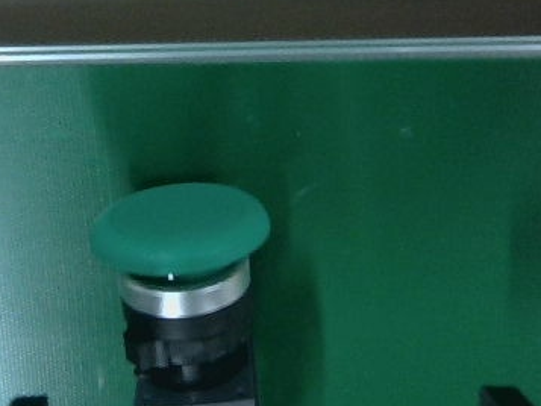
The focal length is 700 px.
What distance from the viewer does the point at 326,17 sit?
22.2 cm

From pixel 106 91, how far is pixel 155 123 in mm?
13

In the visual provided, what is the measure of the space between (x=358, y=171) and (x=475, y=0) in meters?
0.090

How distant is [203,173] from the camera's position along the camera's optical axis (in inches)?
6.57

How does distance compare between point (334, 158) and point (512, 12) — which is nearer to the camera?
point (334, 158)

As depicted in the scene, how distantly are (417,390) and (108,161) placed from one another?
0.100 meters

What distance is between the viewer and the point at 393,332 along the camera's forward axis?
18.5cm

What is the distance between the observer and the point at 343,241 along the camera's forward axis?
175 millimetres

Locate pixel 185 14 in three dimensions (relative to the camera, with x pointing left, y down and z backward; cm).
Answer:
(2.7, -6.0, -21.8)

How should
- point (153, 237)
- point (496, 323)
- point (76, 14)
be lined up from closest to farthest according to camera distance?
point (153, 237) → point (496, 323) → point (76, 14)

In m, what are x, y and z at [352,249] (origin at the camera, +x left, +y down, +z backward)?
(-0.020, 0.011, -0.176)

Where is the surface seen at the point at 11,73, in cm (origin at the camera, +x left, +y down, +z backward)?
(5.9, -3.0, -15.5)

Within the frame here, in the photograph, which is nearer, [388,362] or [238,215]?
[238,215]

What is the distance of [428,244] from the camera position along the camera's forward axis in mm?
177

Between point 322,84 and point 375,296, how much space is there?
0.184ft

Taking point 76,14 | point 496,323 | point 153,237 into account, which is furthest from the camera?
point 76,14

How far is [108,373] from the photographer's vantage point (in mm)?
184

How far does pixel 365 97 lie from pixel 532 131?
40 millimetres

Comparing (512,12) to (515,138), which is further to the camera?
(512,12)

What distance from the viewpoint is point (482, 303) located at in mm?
183

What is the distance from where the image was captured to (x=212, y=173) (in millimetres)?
167

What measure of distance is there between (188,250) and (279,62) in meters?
0.047

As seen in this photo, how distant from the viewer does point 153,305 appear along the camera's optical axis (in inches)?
5.91
